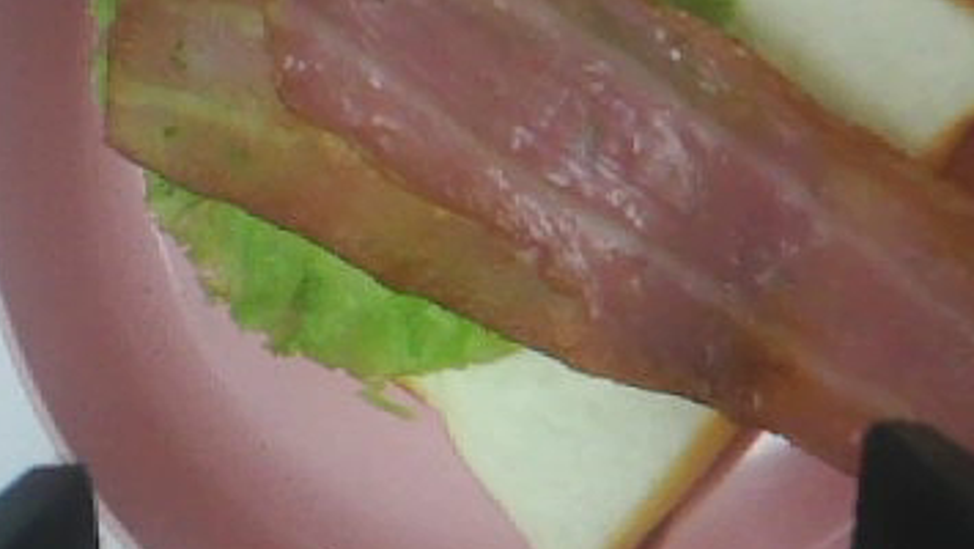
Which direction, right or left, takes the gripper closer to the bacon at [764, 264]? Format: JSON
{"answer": "right"}
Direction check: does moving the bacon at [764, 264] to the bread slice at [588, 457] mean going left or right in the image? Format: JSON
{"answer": "left"}
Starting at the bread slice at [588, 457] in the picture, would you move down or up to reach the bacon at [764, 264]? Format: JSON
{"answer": "up"}
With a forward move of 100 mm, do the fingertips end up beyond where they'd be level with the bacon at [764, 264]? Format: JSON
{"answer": true}
